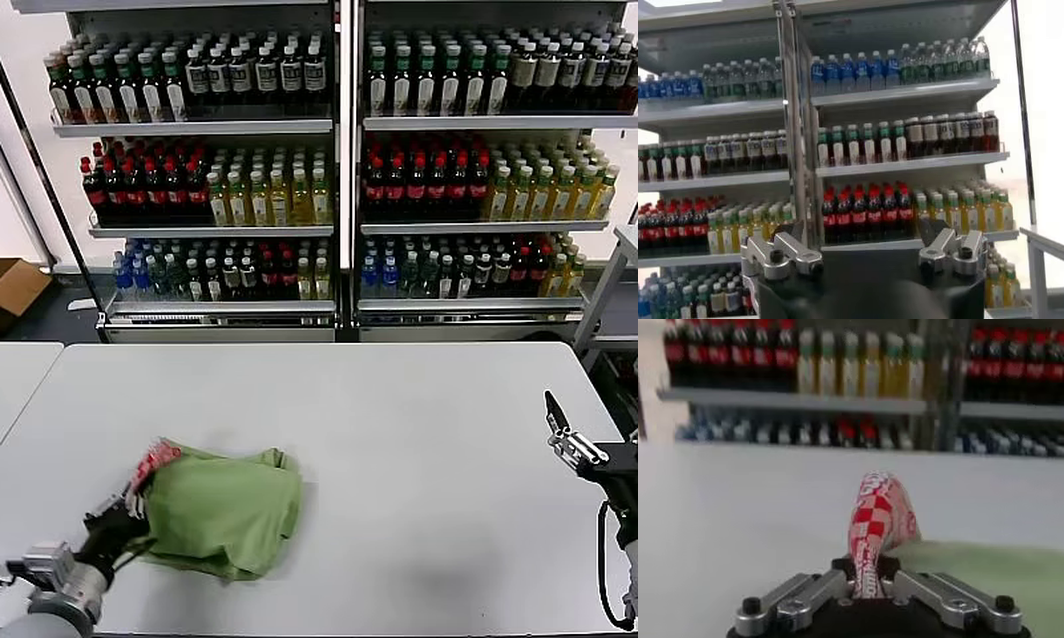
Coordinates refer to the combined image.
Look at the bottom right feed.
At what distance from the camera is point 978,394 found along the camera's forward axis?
1.299m

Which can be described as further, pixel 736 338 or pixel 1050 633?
pixel 736 338

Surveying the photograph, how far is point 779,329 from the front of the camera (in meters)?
1.199

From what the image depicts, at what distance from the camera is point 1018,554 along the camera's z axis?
36.8 centimetres

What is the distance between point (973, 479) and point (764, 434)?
939 mm

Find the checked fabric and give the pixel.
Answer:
(875,525)

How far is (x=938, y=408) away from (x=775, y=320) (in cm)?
60.1

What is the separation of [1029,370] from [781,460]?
1.054m

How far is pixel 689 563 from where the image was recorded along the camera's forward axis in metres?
0.323

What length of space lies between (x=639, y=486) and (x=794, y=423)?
41.89 inches

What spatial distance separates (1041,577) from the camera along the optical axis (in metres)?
0.337

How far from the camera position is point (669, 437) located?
1819 mm

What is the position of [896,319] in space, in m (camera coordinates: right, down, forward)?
(0.177, -0.617, 1.472)

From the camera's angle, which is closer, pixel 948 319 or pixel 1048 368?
pixel 948 319

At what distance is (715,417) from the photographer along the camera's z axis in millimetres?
1441

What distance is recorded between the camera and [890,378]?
1.257 m

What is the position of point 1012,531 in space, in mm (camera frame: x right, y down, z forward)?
(170, 55, 405)

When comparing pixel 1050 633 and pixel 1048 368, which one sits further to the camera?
pixel 1048 368
